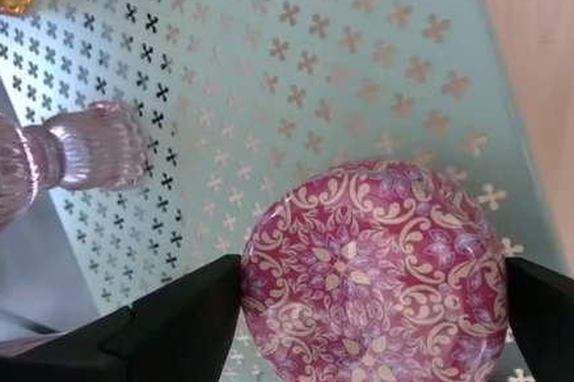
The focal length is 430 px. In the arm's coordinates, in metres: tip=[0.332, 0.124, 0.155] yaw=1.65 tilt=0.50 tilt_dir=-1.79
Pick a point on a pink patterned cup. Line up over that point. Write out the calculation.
Pink patterned cup: pixel (375, 287)
Where the gripper would land: (370, 274)
Error right in the picture ≈ 0.005 m
Error up in the picture ≈ 0.002 m
Picture right, in the arm's axes = (cos(yaw), sin(yaw)) = (cos(1.65), sin(1.65)) = (-0.079, 0.997)
Picture up, in the arm's axes = (-sin(yaw), cos(yaw)) = (-0.997, -0.079)
Move = error right × picture right + error up × picture up = 0.005 × (-0.079, 0.997) + 0.002 × (-0.997, -0.079) = (-0.002, 0.005) m
New position = tip + move = (0.332, 0.124) + (-0.002, 0.005) = (0.330, 0.129) m
Length of the move = √((-0.002)² + 0.005²) = 0.005 m
Lined up before moving (within 0.02 m)? 0.005 < 0.02, so yes
